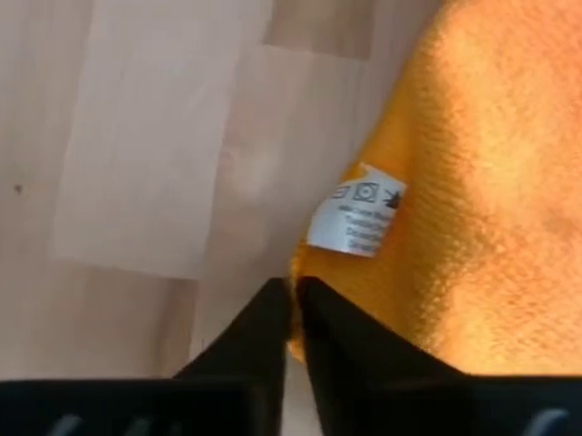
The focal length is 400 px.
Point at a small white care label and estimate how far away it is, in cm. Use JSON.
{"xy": [353, 218], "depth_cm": 10.2}
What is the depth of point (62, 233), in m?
0.110
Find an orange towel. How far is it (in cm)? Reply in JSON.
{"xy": [505, 278], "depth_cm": 10.1}
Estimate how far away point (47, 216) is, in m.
0.110
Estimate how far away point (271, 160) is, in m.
0.111
